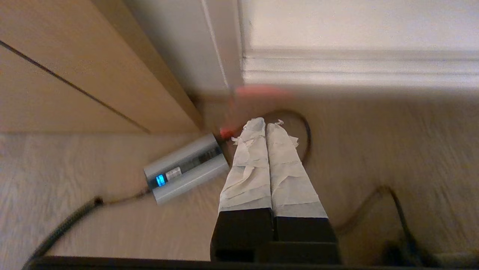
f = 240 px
Before I do anything, I need to know how wide the grey power box is. [meters] Digits only.
0.112
wondering how long the grey power box is
[meters] Digits only.
0.220
The grey power box is how far from the camera (meters)? Digits only.
0.676
